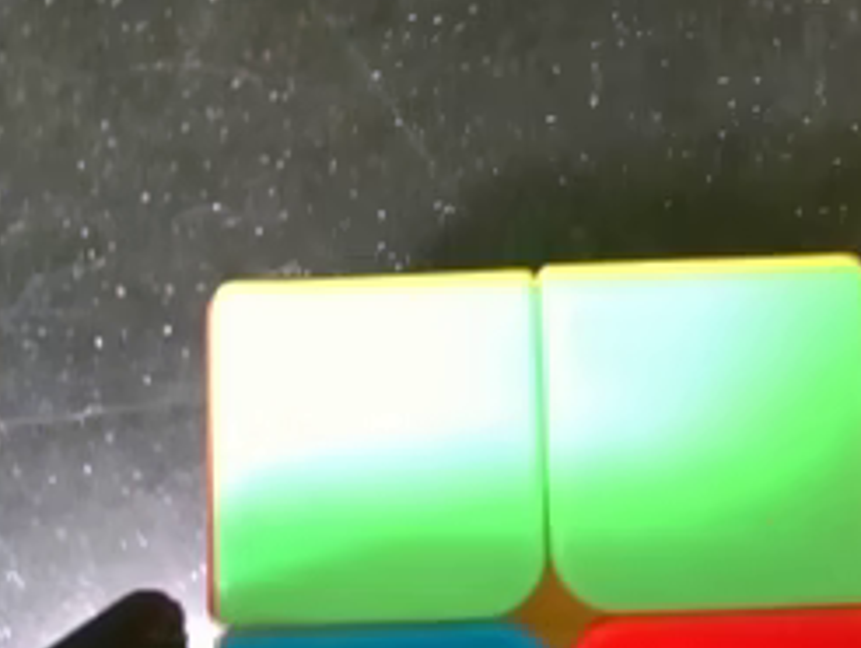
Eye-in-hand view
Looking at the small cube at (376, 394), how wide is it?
2.4 centimetres.
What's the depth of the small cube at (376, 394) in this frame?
8.3 centimetres.
